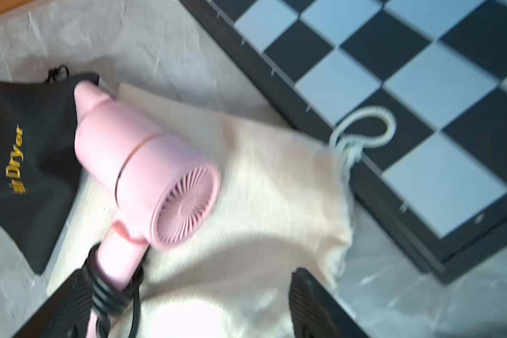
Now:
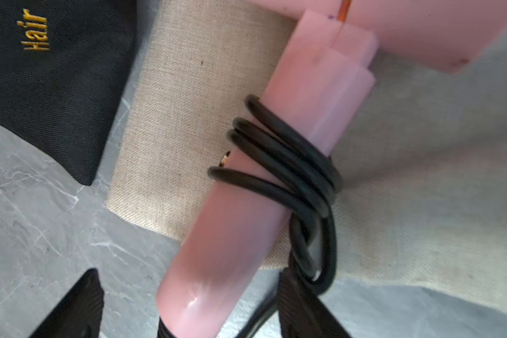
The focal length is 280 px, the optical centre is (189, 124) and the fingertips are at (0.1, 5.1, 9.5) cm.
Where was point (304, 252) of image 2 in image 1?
[104, 337]
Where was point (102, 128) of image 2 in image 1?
[51, 242]
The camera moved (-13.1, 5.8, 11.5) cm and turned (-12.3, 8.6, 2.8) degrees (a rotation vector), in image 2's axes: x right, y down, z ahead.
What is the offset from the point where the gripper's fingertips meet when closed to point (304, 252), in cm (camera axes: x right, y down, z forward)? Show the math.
In image 1: (104, 337)
Lens distortion: small
Without the rotation = (104, 337) rotated by (12.3, -8.6, -2.8) degrees = (79, 267)
Disparity in x = 79 − 304 = -225 px
Pixels from centre = 79 − 189 = -110 px
Depth = (focal length × move right − pixels from centre × move ahead) ÷ disparity = (280 × (-13.1) − (-110) × 11.5) ÷ (-225) = (-3668 − (-1265)) ÷ (-225) = -2403 ÷ (-225) = 10.7 cm
Right of the camera ≈ 4.4 cm
Down from the camera ≈ 4.6 cm
From the fingertips = (right, down, depth) − fingertips = (4.4, 4.6, 10.7) − (0.1, 5.1, 9.5) = (4.3, -0.5, 1.2) cm
Is that point where the fingertips would close? maybe
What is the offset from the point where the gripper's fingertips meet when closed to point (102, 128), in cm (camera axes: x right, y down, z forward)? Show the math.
In image 1: (51, 242)
Lens distortion: small
Without the rotation = (51, 242) rotated by (12.3, -8.6, -2.8) degrees = (11, 191)
Disparity in x = 11 − 102 = -91 px
Pixels from centre = 11 − 189 = -178 px
Depth = (focal length × move right − pixels from centre × move ahead) ÷ disparity = (280 × (-13.1) − (-178) × 11.5) ÷ (-91) = (-3668 − (-2047)) ÷ (-91) = -1621 ÷ (-91) = 17.8 cm
Right of the camera = (x − centre x) × depth ÷ focal length = (102 − 189) × 17.8 ÷ 280 = -5.5 cm
Down from the camera = (y − centre y) × depth ÷ focal length = (128 − 124) × 17.8 ÷ 280 = 0.3 cm
From the fingertips = (right, down, depth) − fingertips = (-5.5, 0.3, 17.8) − (0.1, 5.1, 9.5) = (-5.6, -4.8, 8.3) cm
Is that point where the fingertips would close? no
